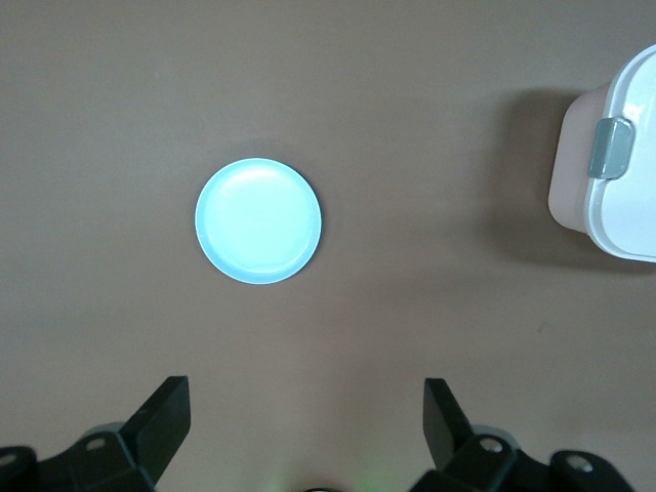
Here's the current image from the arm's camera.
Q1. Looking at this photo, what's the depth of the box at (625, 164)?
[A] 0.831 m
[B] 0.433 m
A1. B

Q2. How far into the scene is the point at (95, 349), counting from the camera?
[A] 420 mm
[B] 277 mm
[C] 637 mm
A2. C

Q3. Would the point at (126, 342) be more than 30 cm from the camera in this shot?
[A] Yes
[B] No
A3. A

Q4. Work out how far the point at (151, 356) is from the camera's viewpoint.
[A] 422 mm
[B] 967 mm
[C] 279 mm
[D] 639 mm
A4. D

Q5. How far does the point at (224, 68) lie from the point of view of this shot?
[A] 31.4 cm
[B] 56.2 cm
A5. B

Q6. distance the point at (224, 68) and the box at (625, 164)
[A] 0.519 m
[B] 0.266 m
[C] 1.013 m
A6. A

